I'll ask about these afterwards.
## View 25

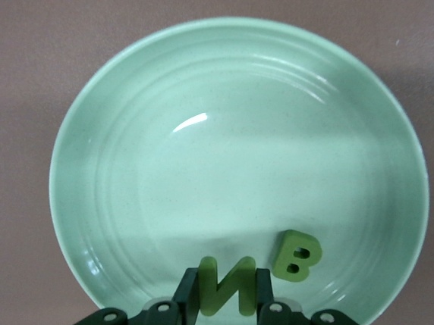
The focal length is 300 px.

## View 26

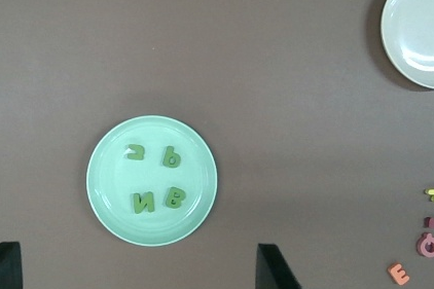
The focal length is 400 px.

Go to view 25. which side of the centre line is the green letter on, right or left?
Right
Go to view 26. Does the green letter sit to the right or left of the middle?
Left
